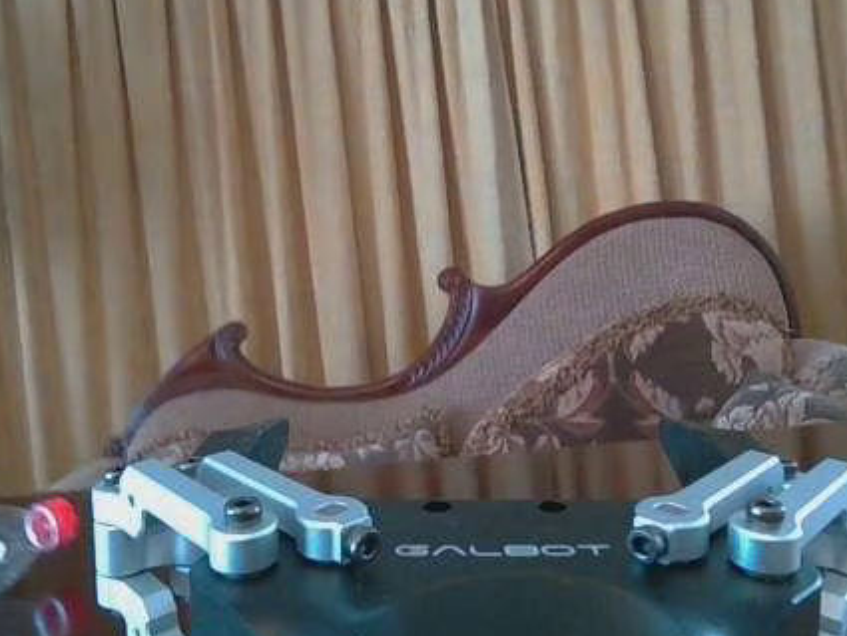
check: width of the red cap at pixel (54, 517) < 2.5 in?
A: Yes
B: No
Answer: A: Yes
